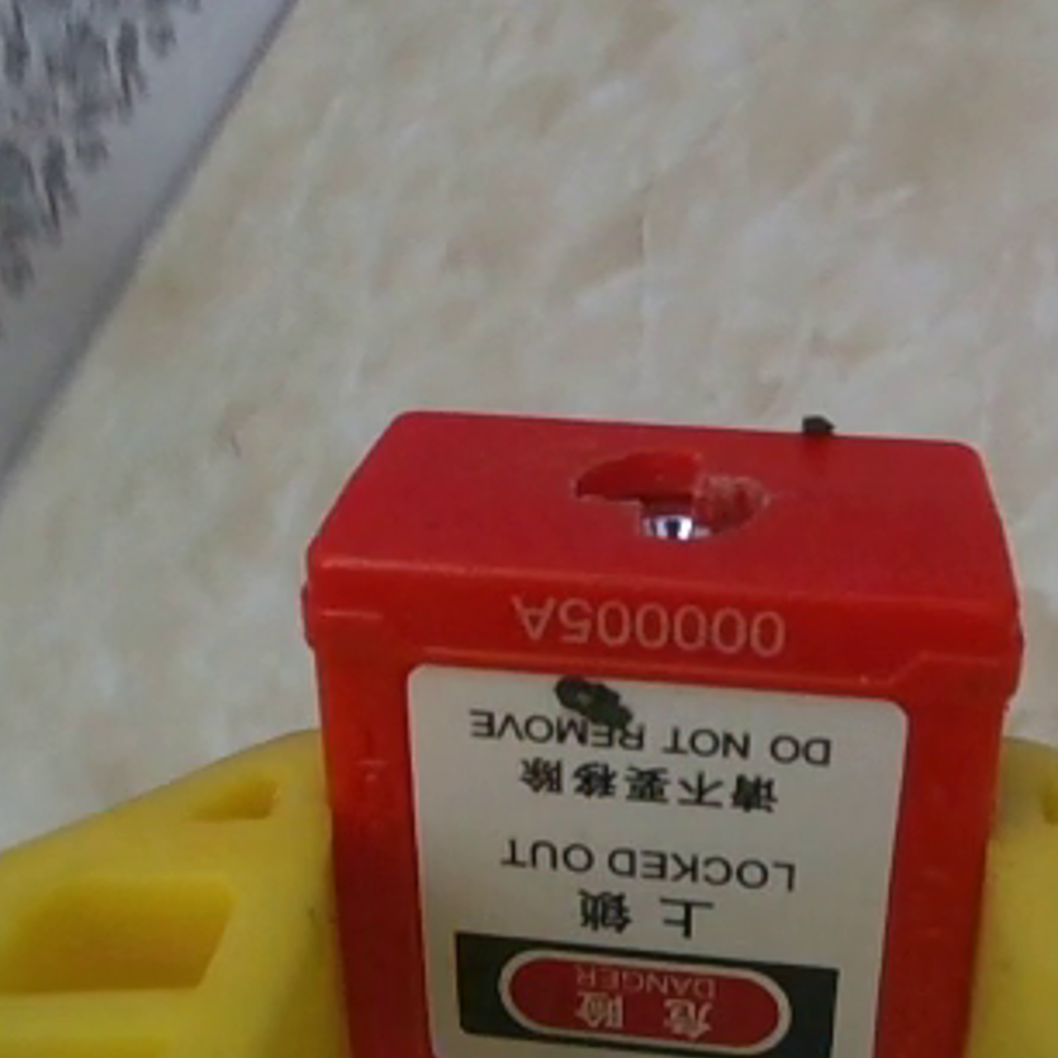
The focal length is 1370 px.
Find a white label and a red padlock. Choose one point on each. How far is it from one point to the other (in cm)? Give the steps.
White label: at (655, 859), depth ≈ 7.4 cm
Red padlock: at (662, 686), depth ≈ 7.1 cm
Offset in the image plane ≈ 1.0 cm
Depth offset = 7.4 - 7.1 = 0.3 cm
Distance = √(offset in the image plane² + depth offset²) = √(1.0² + 0.3²) = 1.0 cm
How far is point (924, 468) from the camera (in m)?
0.081
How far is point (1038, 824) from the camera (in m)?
0.079
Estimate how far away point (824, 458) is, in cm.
8.1
